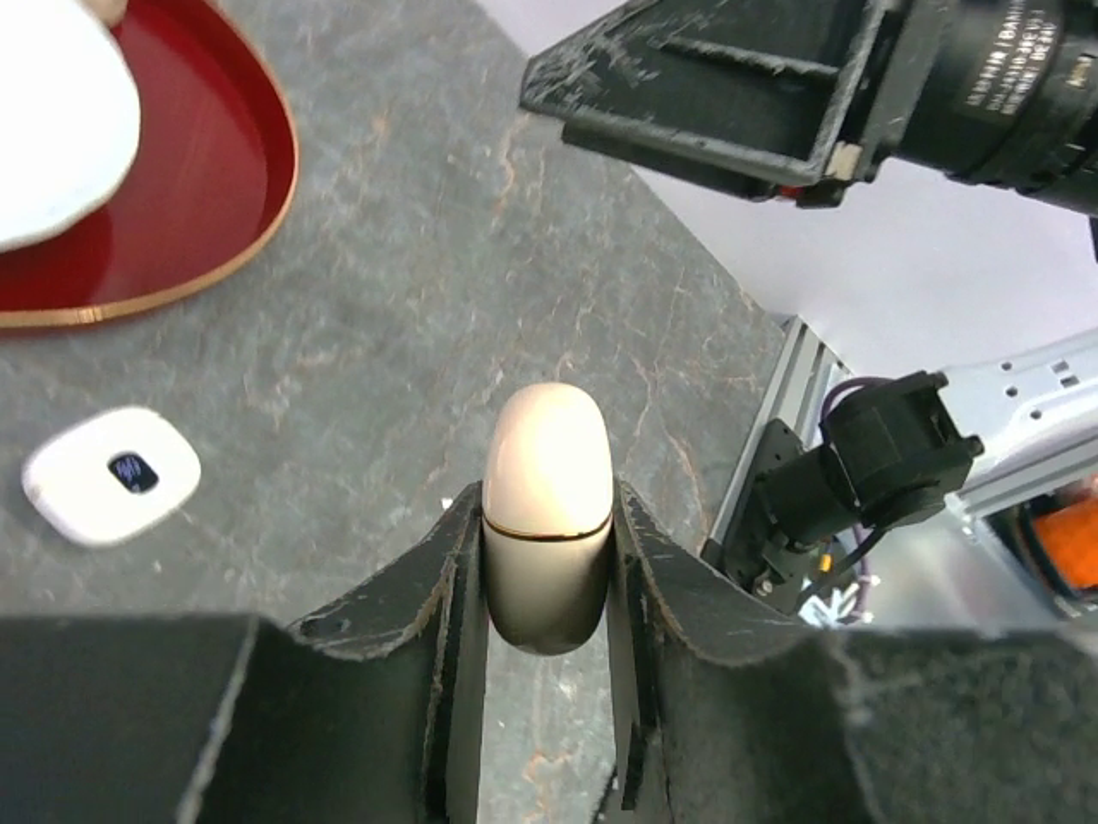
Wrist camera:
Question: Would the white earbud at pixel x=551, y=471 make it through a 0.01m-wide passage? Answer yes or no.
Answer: no

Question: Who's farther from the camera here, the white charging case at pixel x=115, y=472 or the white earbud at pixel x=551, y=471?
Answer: The white charging case lies farther out.

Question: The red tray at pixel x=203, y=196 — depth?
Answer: Looks like 35.1cm.

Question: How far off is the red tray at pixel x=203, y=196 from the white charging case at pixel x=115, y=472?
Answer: Best guess: 17.5cm.

